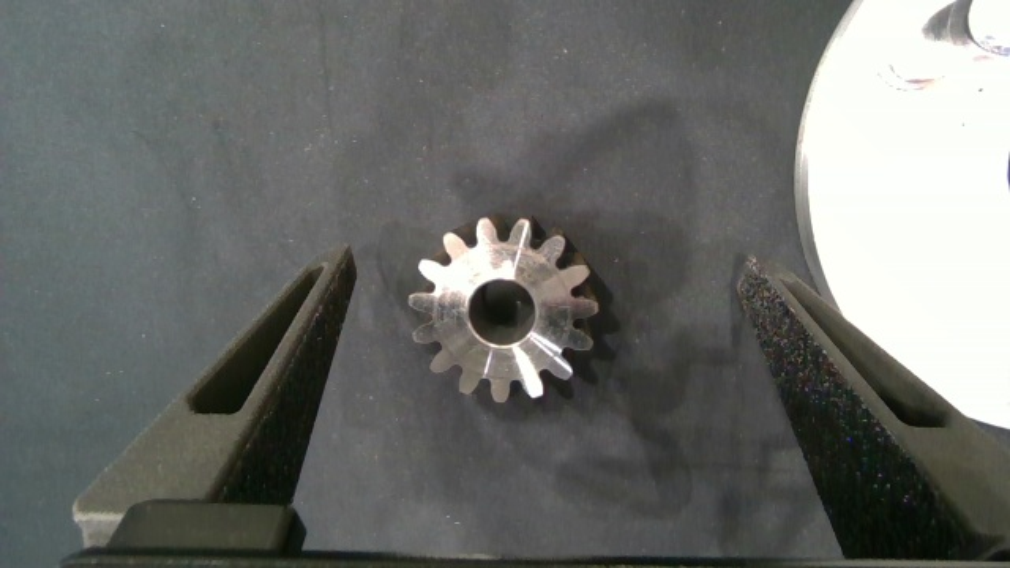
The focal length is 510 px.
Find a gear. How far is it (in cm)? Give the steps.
Location: (493, 286)
Edge pixels: (493, 225), (513, 379)
Apparent size = √((513 - 493)² + (379 - 225)²) = 155 px
True size ≈ 3.5 cm
Depth = focal length · true size / apparent size = 510 · 3.5 / 155 = 11.5 cm
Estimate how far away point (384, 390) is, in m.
0.144
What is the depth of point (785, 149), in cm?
12.4
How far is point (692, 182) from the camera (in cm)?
12.7
